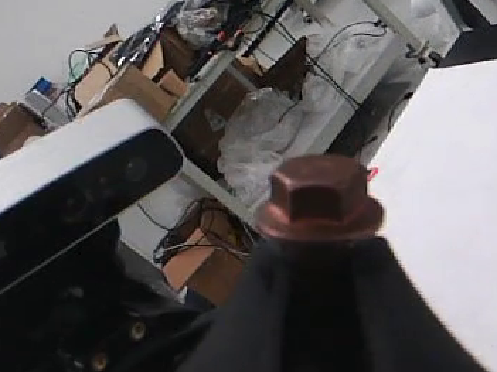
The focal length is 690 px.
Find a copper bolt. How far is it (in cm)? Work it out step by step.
Pixel: (317, 202)
Opposite edges: (320, 156), (320, 239)
Apparent size = 239 - 156 = 83 px
True size ≈ 1.3 cm
Distance = focal length * true size / apparent size = 690 * 1.3 / 83 = 10.8 cm
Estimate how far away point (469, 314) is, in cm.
50.5
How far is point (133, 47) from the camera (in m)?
2.839
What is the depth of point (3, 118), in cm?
379.3
